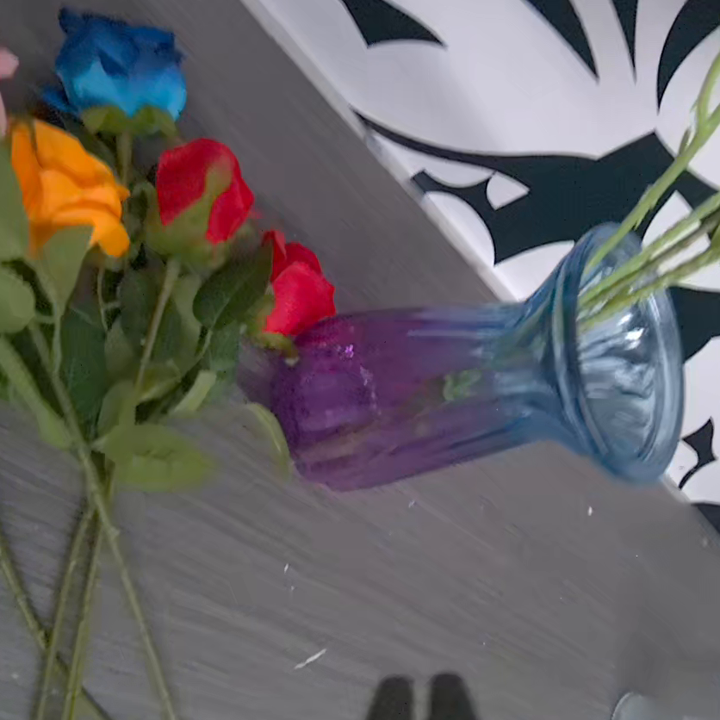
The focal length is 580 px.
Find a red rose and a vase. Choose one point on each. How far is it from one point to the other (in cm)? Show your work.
Red rose: at (196, 158), depth ≈ 27.9 cm
Vase: at (403, 392), depth ≈ 29.8 cm
Difference across the image ≈ 14.6 cm
Depth difference = 29.8 - 27.9 = 1.9 cm
Distance = sqrt(difference across the image^2 + depth difference^2) = sqrt(14.6^2 + 1.9^2) = 14.7 cm
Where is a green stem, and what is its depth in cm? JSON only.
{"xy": [64, 399], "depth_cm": 26.0}
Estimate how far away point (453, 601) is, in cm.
46.0
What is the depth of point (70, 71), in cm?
26.4
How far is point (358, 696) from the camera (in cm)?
38.5
